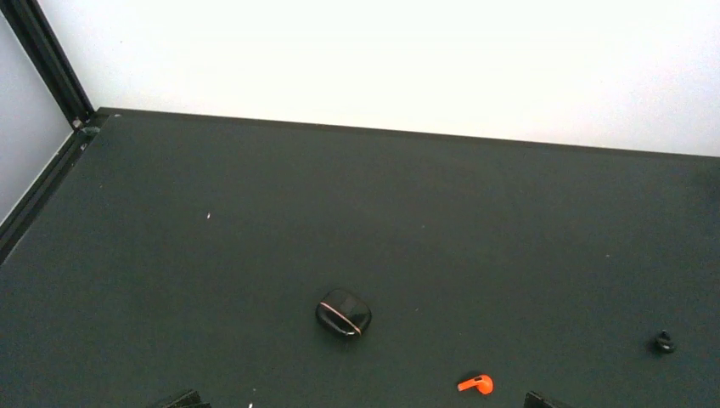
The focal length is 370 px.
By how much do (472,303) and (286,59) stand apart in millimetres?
412

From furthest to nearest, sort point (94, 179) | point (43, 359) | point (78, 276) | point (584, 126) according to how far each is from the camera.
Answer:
point (584, 126), point (94, 179), point (78, 276), point (43, 359)

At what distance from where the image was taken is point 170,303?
14.71 inches

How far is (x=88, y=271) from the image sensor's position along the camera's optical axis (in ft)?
1.268

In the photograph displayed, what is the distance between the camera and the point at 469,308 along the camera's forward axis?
407 millimetres

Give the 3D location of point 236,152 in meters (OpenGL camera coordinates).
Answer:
(-0.182, 0.078, -0.528)

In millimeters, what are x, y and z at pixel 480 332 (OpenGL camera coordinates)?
(125, -133, -391)

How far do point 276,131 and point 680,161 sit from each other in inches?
27.50

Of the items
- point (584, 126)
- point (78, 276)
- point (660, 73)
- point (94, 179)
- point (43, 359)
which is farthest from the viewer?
point (584, 126)

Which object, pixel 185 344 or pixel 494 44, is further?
pixel 494 44

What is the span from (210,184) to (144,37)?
0.225 meters

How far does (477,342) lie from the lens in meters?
0.383

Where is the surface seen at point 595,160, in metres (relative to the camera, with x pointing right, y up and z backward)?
(0.389, 0.078, -0.614)

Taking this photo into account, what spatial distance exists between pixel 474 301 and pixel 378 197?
181 millimetres

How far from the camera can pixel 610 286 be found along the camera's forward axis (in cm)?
45.0

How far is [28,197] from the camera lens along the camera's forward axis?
48.5cm

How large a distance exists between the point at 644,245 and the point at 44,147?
2.801 ft

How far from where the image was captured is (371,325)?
383 mm

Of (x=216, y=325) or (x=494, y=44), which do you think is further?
(x=494, y=44)

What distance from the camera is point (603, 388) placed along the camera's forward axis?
36.7cm

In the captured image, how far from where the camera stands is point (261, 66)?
536 mm

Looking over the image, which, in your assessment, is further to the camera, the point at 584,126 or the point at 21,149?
the point at 584,126

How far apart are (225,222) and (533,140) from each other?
0.530 meters
